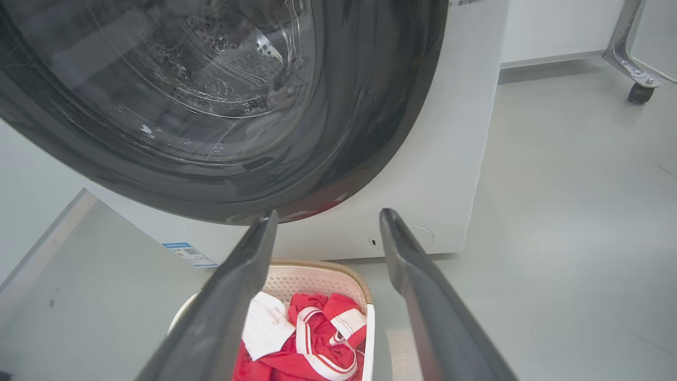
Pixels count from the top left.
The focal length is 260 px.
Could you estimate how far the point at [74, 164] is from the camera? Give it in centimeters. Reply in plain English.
Its depth is about 34.6 cm.

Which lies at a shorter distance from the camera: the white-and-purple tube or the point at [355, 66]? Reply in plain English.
I can't answer that: there isn't a white-and-purple tube in the photo.

